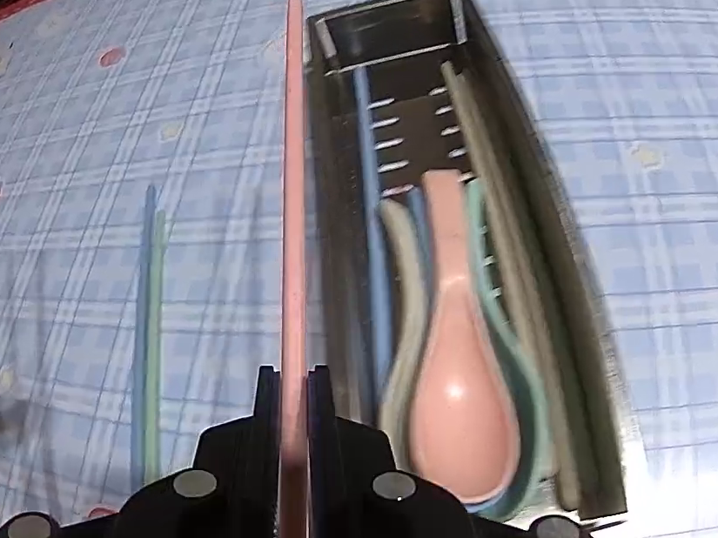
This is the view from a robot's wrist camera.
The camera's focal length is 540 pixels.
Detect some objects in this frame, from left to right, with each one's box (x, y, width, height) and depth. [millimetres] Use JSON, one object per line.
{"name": "blue chopstick", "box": [352, 66, 41, 341], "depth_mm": 221}
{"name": "pink spoon", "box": [408, 171, 112, 334], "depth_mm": 171}
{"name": "teal spoon", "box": [466, 179, 83, 342], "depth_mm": 173}

